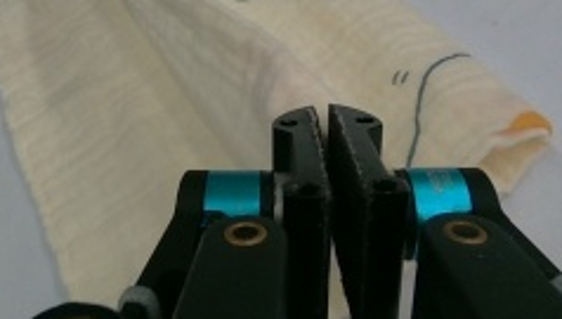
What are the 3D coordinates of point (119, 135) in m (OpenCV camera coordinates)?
(-0.064, -0.009, 0.200)

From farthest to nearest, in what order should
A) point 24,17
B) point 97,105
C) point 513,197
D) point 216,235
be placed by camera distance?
point 24,17, point 97,105, point 513,197, point 216,235

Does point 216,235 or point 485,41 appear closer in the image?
point 216,235

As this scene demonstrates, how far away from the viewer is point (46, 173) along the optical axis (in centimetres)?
19.9

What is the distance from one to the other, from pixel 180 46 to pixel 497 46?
0.391 ft

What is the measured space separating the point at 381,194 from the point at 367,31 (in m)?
0.123

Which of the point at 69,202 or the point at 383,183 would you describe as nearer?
the point at 383,183

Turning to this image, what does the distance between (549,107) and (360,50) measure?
0.065 meters

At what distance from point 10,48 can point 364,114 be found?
21.5cm

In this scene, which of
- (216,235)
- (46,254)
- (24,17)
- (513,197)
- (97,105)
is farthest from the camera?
(24,17)

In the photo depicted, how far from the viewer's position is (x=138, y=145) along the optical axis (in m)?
0.196

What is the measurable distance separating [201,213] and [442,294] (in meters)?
0.038

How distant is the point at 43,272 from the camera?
17.4 cm

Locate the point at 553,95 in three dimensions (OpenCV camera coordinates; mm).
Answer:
(89, -21, 168)

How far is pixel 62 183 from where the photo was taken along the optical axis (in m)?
0.194

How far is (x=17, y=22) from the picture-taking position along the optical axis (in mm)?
261

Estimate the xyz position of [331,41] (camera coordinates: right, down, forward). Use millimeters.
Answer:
(19, -46, 196)

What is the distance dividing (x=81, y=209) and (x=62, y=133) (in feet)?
0.134

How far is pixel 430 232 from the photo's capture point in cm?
7.0

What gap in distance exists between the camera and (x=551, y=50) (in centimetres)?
17.8

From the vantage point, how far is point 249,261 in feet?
0.212

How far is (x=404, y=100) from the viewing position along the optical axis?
0.170 metres
